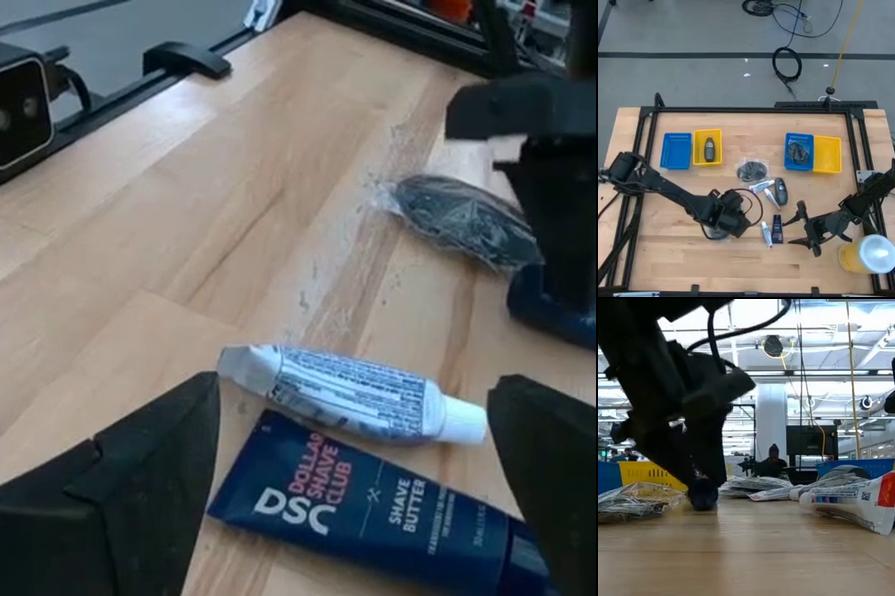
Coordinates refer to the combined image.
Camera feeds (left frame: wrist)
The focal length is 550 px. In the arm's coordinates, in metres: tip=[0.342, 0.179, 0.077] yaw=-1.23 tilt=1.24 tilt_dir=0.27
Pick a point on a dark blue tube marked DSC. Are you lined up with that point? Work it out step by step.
Dark blue tube marked DSC: at (339, 497)
Where the gripper would land if lowered vertically: (284, 551)
Error right in the image ≈ 0.014 m
Error up in the image ≈ 0.013 m
Image right, in the arm's axes = (cos(yaw), sin(yaw)) = (cos(-1.23), sin(-1.23)) = (0.334, -0.942)
Image up, in the arm's axes = (-sin(yaw), cos(yaw)) = (0.942, 0.334)
Move = error right × image right + error up × image up = 0.014 × (0.334, -0.942) + 0.013 × (0.942, 0.334) = (0.017, -0.009) m
Target = tip + move = (0.342, 0.179) + (0.017, -0.009) = (0.359, 0.170) m
Length of the move = √(0.017² + (-0.009)²) = 0.019 m
Lined up (within 0.02 m)? 0.019 < 0.02, so yes
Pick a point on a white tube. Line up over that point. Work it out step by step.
White tube: at (348, 394)
Where the gripper would land if lowered vertically: (284, 551)
Error right in the image ≈ 0.016 m
Error up in the image ≈ 0.046 m
Image right, in the arm's axes = (cos(yaw), sin(yaw)) = (cos(-1.23), sin(-1.23)) = (0.334, -0.942)
Image up, in the arm's axes = (-sin(yaw), cos(yaw)) = (0.942, 0.334)
Move = error right × image right + error up × image up = 0.016 × (0.334, -0.942) + 0.046 × (0.942, 0.334) = (0.049, 0.000) m
Target = tip + move = (0.342, 0.179) + (0.049, 0.000) = (0.391, 0.179) m
Length of the move = √(0.049² + 0.000²) = 0.049 m
Lined up already (within 0.02 m)? 0.049 ≥ 0.02, so no
